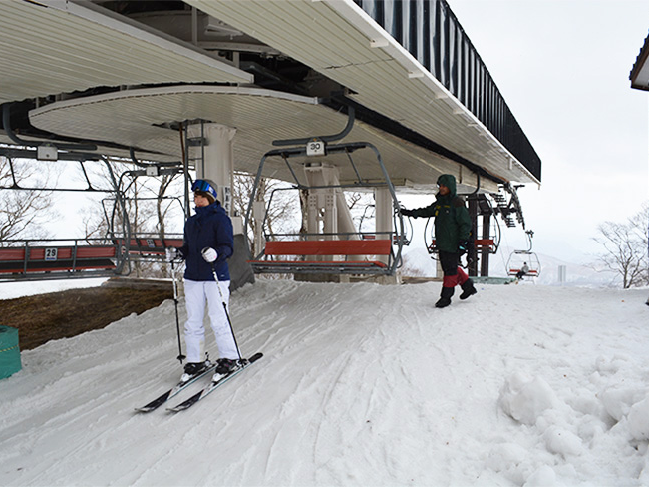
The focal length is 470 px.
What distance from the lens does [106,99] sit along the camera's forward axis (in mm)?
7300

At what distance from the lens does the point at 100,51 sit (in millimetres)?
5218

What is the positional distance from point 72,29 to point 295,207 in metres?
21.9

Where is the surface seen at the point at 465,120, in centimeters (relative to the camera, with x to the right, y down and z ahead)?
(256, -225, 868)

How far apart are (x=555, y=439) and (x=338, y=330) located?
3632 mm

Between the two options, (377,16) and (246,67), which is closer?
(377,16)

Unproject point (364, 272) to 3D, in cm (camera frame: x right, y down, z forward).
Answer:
(56, 41, 661)

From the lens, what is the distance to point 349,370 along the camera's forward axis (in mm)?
4693

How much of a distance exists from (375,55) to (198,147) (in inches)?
212

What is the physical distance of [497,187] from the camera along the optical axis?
73.7 ft

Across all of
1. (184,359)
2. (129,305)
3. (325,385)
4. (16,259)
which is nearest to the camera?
(325,385)

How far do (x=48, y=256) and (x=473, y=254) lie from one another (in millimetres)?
18132

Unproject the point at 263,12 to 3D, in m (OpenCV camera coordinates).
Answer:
(-0.54, -2.04, 4.14)

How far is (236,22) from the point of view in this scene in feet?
14.3

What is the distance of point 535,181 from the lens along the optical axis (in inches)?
801

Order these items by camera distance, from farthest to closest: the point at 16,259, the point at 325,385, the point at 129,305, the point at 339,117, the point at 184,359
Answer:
the point at 129,305, the point at 339,117, the point at 16,259, the point at 184,359, the point at 325,385

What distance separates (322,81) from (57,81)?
4309 millimetres

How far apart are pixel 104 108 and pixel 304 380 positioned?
5929 mm

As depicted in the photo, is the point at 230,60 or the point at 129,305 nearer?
the point at 230,60

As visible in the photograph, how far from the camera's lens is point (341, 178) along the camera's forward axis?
17.7 meters

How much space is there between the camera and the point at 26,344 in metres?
8.51

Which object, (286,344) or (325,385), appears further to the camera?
(286,344)

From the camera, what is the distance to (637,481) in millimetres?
2554
